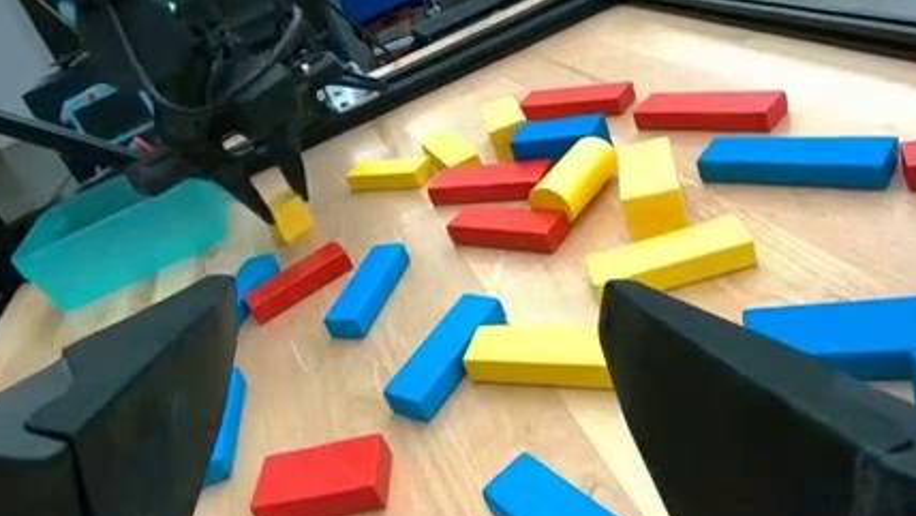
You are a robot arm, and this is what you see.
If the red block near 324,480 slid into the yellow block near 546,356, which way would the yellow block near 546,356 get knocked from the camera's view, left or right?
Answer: Right.
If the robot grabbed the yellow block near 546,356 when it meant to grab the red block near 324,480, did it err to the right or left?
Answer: Right.
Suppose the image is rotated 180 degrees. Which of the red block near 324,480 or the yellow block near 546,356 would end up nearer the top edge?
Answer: The red block.
